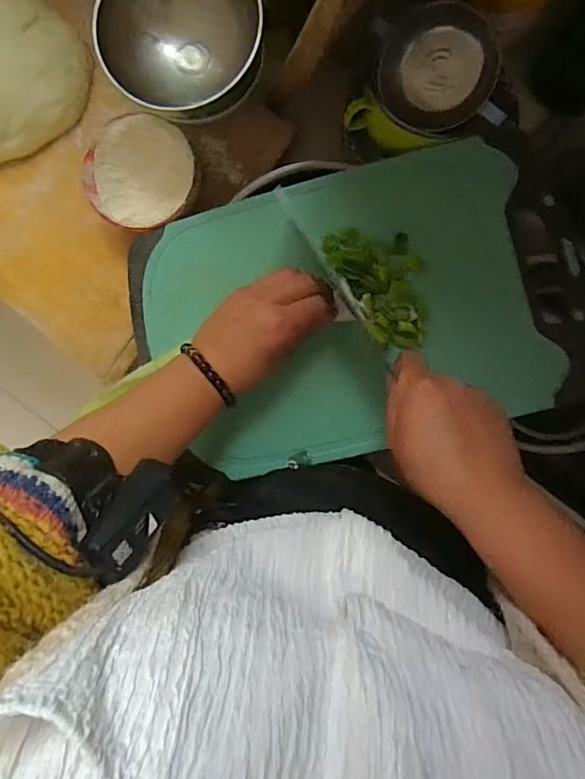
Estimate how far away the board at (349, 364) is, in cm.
47.6
